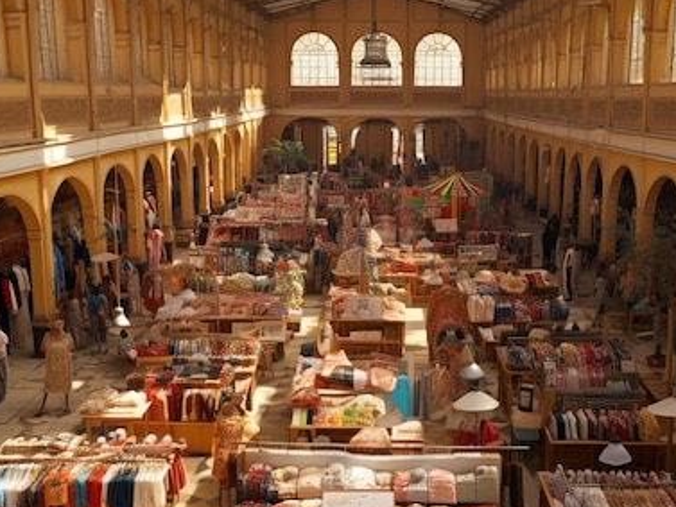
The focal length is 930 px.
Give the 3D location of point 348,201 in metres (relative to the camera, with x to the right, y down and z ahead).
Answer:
(0.41, -1.93, 34.49)

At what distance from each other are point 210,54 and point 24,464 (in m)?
27.7

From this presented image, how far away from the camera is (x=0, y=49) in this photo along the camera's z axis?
58.7 ft

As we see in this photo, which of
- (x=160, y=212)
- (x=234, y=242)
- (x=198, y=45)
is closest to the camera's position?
(x=234, y=242)

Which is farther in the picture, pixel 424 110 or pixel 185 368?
pixel 424 110

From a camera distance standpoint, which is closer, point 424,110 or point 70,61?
point 70,61

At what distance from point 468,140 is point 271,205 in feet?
83.1

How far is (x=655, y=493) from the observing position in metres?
10.7

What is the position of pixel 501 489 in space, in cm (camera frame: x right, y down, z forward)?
(207, 301, 1163)

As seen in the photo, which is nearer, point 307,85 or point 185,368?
point 185,368

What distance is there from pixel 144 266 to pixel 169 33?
27.5ft

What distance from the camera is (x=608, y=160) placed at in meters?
25.4

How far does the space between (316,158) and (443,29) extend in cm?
1166

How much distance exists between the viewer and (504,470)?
1162cm

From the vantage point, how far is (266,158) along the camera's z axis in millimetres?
50032

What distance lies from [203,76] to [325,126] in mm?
22545

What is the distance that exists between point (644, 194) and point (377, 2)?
31.0 meters

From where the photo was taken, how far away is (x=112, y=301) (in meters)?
22.1

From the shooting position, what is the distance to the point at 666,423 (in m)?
14.1

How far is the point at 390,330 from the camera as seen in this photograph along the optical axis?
18.6 m

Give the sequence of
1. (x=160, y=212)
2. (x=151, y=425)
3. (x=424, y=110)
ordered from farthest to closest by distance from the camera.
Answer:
(x=424, y=110), (x=160, y=212), (x=151, y=425)

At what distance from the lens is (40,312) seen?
64.9 feet

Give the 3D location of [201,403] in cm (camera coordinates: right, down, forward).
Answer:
(-214, 237, 1462)
